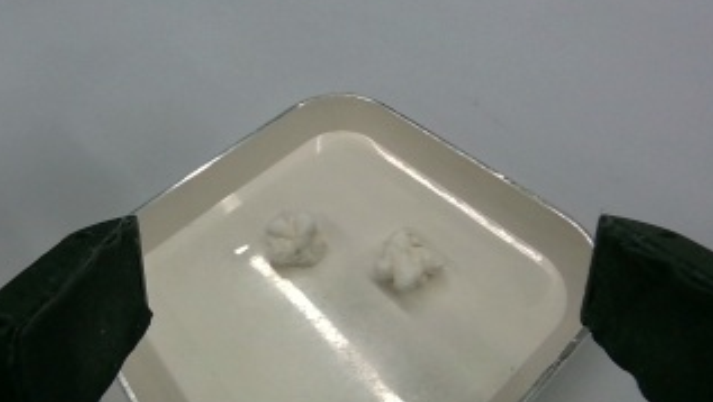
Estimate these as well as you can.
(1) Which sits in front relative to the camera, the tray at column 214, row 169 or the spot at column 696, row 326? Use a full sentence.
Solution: Out of the tray at column 214, row 169 and the spot at column 696, row 326, closest to the camera is the spot at column 696, row 326.
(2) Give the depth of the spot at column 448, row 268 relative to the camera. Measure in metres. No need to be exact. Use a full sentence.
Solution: Relative to the camera, the spot at column 448, row 268 sits at a depth of 0.19 metres.
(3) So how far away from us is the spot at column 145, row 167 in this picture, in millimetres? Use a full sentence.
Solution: From the viewpoint of this photo, the spot at column 145, row 167 is 238 millimetres away.
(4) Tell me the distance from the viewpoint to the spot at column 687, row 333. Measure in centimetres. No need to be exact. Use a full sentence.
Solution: The camera sees the spot at column 687, row 333 at a depth of 7 centimetres.
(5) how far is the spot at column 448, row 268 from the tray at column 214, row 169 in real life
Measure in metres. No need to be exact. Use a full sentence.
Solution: The estimated distance from the spot at column 448, row 268 to the tray at column 214, row 169 is 0.11 metres.
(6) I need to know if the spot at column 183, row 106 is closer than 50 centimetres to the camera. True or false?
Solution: true
